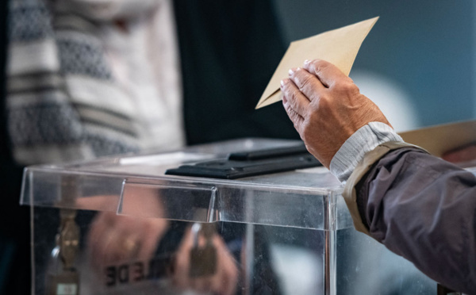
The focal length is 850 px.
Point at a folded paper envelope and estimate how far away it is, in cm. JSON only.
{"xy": [320, 48], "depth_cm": 88.7}
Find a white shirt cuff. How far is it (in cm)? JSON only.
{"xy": [360, 147], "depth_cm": 80.5}
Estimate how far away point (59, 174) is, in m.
1.028
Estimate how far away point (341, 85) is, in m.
0.810
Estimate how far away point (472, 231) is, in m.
0.719
